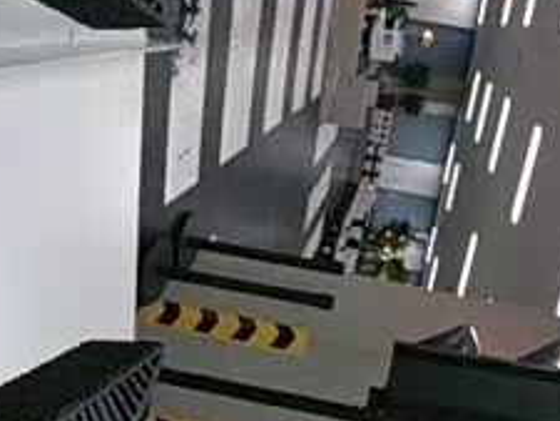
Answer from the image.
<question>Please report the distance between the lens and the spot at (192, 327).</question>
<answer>272 centimetres or so.</answer>
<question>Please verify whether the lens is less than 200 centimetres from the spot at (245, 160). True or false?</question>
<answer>false</answer>
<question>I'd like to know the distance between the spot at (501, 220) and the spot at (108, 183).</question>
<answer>~721 centimetres</answer>
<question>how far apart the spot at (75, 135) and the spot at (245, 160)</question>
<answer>Roughly 337 centimetres in a straight line.</answer>
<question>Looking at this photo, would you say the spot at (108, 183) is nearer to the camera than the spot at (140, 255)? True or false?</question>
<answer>true</answer>
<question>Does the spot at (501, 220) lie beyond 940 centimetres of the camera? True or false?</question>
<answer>false</answer>
